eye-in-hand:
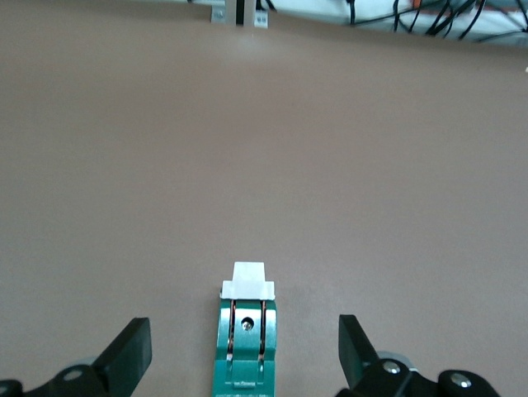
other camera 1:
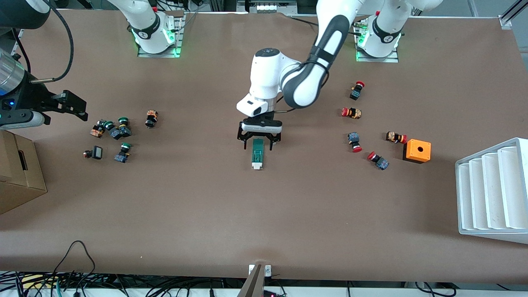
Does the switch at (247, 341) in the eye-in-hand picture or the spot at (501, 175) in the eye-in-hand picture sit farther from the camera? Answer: spot at (501, 175) in the eye-in-hand picture
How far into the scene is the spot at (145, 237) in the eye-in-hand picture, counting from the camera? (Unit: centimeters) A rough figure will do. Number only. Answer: 28
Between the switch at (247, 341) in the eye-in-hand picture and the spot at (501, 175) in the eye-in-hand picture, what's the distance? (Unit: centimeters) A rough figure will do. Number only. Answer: 35
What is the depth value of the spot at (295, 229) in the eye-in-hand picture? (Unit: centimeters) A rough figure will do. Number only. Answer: 30
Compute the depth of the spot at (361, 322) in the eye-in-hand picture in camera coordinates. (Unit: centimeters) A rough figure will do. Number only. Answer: 27
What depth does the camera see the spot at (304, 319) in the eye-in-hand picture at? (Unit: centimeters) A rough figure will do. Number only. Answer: 27
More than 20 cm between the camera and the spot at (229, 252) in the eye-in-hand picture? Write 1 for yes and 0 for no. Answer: 1
